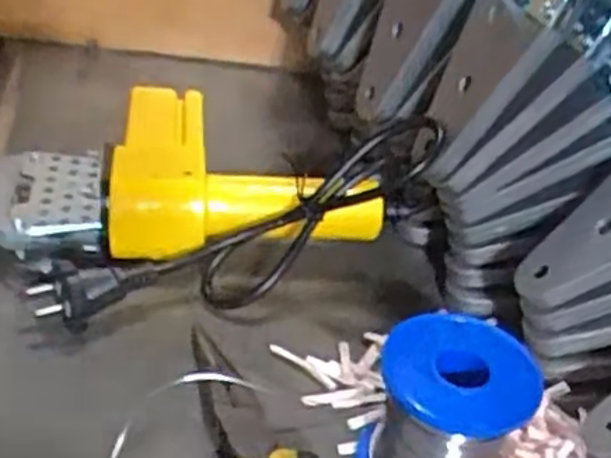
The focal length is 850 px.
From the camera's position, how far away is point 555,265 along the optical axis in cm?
38.5

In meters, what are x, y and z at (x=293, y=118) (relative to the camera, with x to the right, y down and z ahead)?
(-0.008, -0.079, 0.610)

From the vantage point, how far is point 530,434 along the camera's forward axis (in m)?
0.364

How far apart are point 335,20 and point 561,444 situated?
0.267 meters

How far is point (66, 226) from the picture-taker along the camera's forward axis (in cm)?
42.1

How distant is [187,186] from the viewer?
1.393 feet

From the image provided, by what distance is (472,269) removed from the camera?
442mm

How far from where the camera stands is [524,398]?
310 millimetres

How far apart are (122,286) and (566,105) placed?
0.218 meters

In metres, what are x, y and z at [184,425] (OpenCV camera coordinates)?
(-0.050, 0.081, 0.346)

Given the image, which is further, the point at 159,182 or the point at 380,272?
the point at 380,272

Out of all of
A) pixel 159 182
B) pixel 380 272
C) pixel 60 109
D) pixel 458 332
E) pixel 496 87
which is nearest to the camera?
pixel 458 332

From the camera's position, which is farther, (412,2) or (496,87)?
(412,2)

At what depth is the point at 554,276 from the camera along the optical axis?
381 mm

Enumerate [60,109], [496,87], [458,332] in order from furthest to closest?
[60,109] → [496,87] → [458,332]

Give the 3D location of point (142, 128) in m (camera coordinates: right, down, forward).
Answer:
(-0.085, -0.052, 0.452)

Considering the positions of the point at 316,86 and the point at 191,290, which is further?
the point at 316,86

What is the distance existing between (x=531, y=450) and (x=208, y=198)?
0.650 feet

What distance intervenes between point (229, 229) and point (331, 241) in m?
0.059

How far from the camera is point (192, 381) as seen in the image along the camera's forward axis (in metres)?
0.350

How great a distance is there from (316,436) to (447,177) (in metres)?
0.137

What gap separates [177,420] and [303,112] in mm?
307

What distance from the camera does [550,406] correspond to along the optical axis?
381 millimetres
